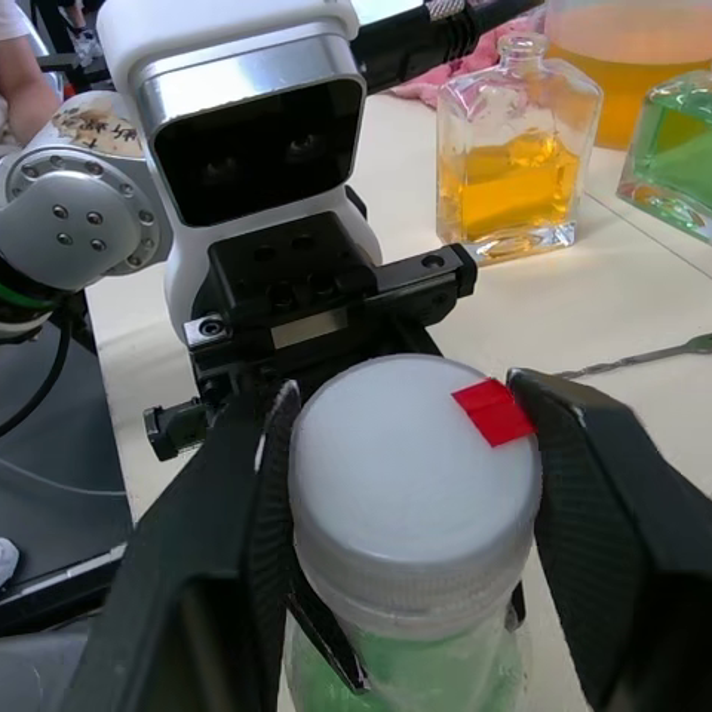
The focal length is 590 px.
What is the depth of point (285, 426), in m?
0.087
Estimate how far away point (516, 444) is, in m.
0.084
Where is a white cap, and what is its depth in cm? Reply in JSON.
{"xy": [413, 512], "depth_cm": 8.0}
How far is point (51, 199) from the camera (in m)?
0.204
